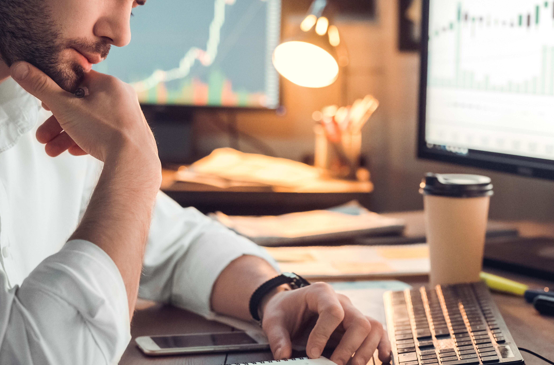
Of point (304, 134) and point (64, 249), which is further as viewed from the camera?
point (304, 134)

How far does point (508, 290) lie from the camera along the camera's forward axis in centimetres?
102

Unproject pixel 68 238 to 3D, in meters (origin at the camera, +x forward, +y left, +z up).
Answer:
(0.96, 0.25, -0.07)

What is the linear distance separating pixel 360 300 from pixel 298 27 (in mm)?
1063

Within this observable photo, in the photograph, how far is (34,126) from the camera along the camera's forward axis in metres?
0.99

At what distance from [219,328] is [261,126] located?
4.33ft

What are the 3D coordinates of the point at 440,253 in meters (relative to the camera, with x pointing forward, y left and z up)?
(1.05, -0.22, -0.10)

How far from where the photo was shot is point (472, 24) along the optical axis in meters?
1.29

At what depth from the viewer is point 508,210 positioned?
2.04m

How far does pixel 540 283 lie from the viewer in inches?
42.5

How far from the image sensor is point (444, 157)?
53.9 inches

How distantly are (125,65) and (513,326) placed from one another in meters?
1.37

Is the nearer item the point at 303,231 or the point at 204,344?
the point at 204,344

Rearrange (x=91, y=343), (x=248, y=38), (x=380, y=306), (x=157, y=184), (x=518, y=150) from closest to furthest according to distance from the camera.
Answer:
(x=91, y=343)
(x=157, y=184)
(x=380, y=306)
(x=518, y=150)
(x=248, y=38)

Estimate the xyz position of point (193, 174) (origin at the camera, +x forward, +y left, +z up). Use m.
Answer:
(1.75, 0.18, 0.02)

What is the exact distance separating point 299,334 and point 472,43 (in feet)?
2.23

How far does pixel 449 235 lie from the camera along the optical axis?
40.9 inches

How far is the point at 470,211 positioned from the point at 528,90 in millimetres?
298

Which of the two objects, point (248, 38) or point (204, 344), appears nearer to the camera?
point (204, 344)

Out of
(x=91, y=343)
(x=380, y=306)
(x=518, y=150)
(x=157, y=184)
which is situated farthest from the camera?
(x=518, y=150)

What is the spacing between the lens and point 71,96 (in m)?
0.86

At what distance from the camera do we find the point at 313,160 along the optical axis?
2.11 metres

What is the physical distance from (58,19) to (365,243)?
2.19 feet
